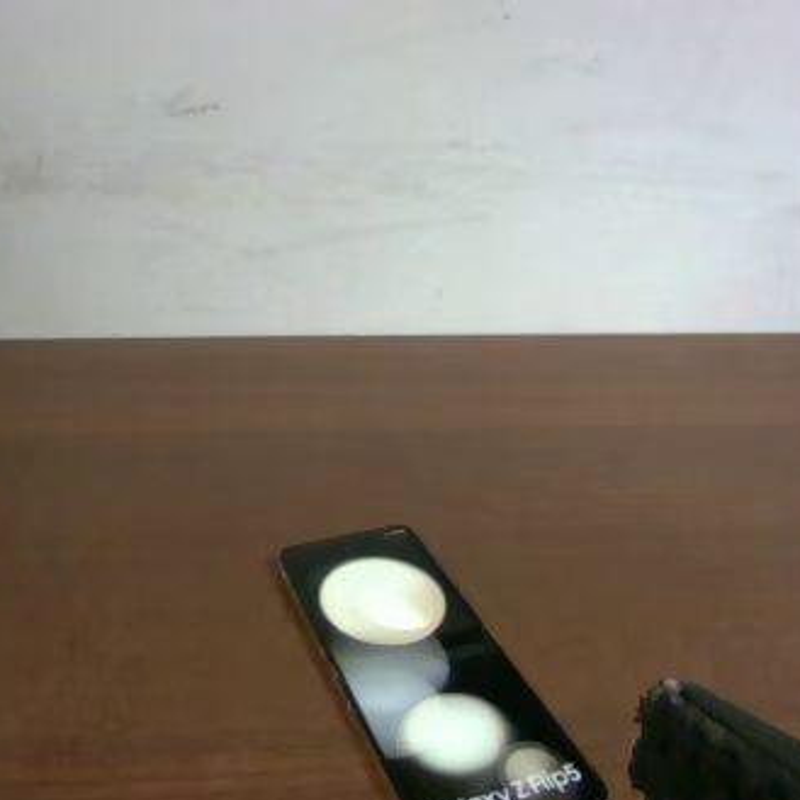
How far does the hand need to go straight ahead to be even with the phone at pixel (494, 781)? Measure in cm. Roughly is fine. about 12 cm
In the wrist cam view, is the phone up or down from where the gripper points, and by how much? Measure in cm. Roughly is fine. down 16 cm
Operator question: is the phone on the right of the gripper? yep
